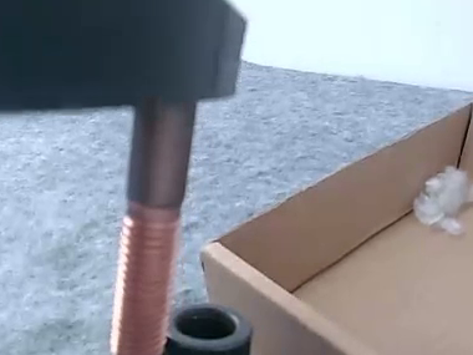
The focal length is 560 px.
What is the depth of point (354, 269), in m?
0.21
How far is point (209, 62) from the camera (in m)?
0.07
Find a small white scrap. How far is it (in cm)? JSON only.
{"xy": [449, 189], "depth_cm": 23.3}
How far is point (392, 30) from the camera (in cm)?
39.2
